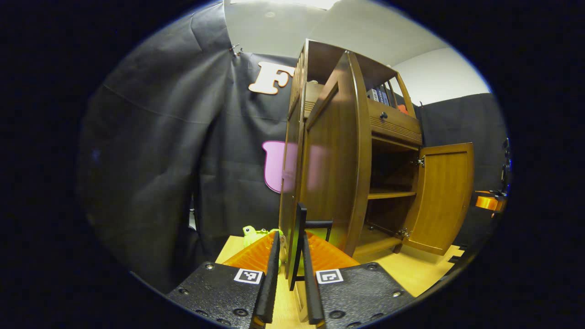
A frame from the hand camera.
Would the spot at pixel (x=377, y=91) be more than 100 centimetres from the camera in this shot?
No

Which object lies further away from the lens, the spot at pixel (x=259, y=169) or the spot at pixel (x=173, y=164)?
spot at pixel (x=259, y=169)

Estimate the camera's range to the spot at pixel (x=257, y=223). (Unit: centimeters) Just the number.
71.9

Where along the depth axis is the spot at pixel (x=257, y=112), counting from the camera? (Unit: centimeters) Just the number.
73.4

What's the distance between the spot at pixel (x=274, y=149) and the spot at pixel (x=259, y=169)? (Unit: centimeters) Just the number.
13.9

How far off is the spot at pixel (x=255, y=91) from whoever took this picture? (Unit: centimeters) Just the number.
72.5

Give me the depth of the spot at pixel (x=274, y=149). (Unit: centimeters) Just the number.
74.0

In the actual world, the spot at pixel (x=257, y=223) is how far from the spot at pixel (x=173, y=164)? (Unit: centimeters) Just the number.
55.0

